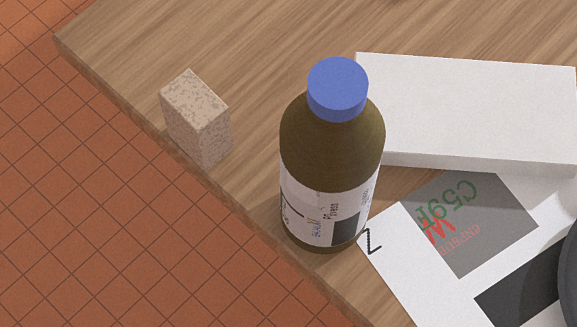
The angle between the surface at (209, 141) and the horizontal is 90 degrees.
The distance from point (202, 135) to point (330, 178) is 119 millimetres.
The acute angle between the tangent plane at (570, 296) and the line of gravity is 59 degrees.
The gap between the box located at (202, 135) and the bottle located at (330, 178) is 48 millimetres.
